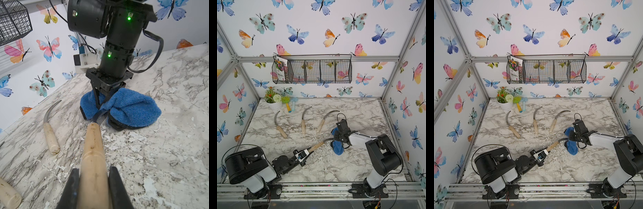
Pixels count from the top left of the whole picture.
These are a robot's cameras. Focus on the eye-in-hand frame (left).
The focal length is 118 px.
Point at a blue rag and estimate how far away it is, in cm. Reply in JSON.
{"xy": [132, 108], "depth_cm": 23.9}
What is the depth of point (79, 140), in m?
0.281
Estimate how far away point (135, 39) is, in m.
0.193
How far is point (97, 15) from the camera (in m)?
0.177
